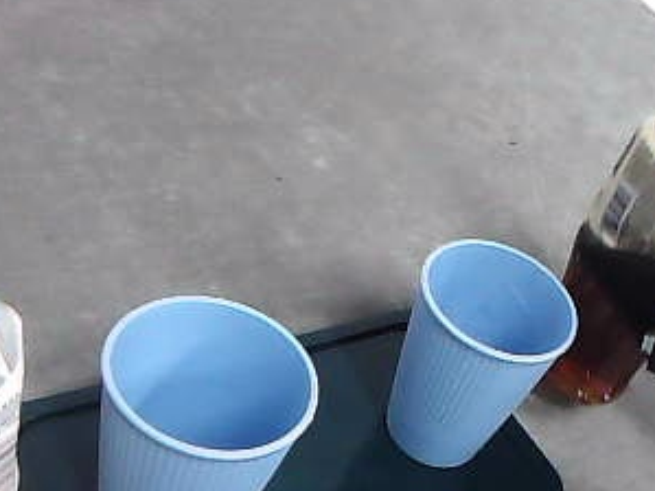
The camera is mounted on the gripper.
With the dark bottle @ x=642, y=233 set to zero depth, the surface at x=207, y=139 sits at 20 cm.
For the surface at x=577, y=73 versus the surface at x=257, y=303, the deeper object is the surface at x=577, y=73.
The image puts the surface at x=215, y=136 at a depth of 70 cm.
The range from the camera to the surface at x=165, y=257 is 61 cm.
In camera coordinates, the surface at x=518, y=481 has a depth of 54 cm.
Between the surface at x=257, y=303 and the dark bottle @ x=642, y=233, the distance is 23 cm.
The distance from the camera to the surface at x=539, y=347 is 50 cm.
